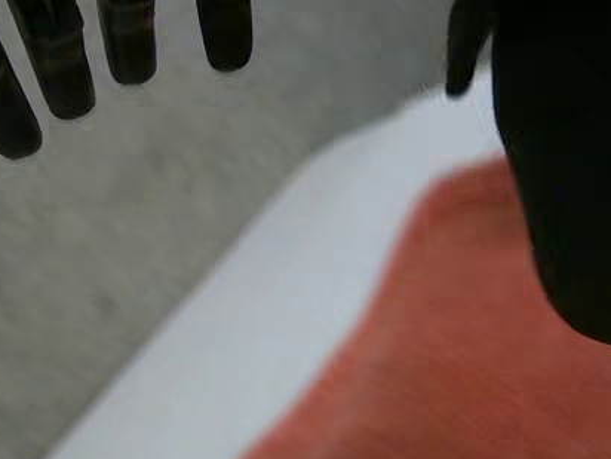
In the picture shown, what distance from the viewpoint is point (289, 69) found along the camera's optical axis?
0.97 meters

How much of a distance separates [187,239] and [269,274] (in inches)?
6.98

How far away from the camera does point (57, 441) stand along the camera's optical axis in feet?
1.91

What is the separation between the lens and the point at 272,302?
21.88 inches

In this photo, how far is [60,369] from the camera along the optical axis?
1.973ft

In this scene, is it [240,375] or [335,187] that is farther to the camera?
[335,187]

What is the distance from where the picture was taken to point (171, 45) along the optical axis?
0.81 meters

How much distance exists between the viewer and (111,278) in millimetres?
669

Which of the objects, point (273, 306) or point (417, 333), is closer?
point (417, 333)

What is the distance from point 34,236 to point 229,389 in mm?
314

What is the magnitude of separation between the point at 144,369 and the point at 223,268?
0.18 metres

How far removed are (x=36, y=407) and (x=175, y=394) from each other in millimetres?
185

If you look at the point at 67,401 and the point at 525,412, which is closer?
the point at 525,412

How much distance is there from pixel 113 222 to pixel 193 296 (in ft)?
0.45

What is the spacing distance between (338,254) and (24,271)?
1.107ft

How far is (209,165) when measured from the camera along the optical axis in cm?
81.0

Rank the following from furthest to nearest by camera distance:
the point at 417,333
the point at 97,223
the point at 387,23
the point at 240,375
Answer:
1. the point at 387,23
2. the point at 97,223
3. the point at 240,375
4. the point at 417,333

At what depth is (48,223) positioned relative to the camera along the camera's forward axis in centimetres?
63.0

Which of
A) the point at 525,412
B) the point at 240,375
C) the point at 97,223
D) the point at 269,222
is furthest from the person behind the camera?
the point at 269,222

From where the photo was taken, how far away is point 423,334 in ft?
1.03

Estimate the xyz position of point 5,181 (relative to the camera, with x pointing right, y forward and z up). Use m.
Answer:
(-0.326, 0.607, 0.053)

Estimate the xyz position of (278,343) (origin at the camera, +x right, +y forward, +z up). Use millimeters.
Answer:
(-23, 471, -93)

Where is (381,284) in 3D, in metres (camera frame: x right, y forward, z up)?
(0.052, 0.411, -0.039)
